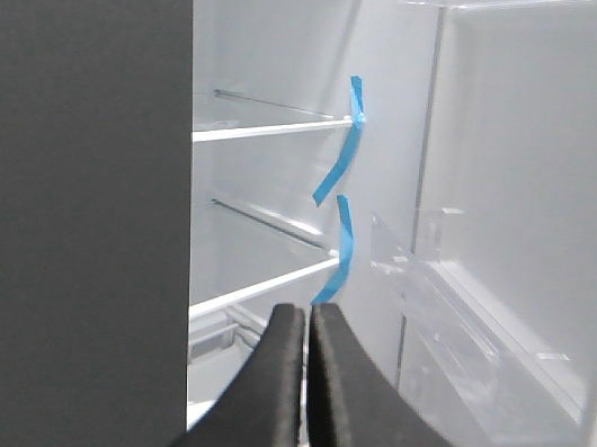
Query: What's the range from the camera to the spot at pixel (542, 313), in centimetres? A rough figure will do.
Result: 39
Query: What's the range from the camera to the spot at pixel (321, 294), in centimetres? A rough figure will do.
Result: 70
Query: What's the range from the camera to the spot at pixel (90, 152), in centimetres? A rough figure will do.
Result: 31
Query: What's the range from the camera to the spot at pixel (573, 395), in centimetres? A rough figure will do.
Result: 35
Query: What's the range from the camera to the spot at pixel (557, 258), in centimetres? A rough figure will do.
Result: 37
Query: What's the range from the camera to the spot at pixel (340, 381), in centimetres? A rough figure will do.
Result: 8
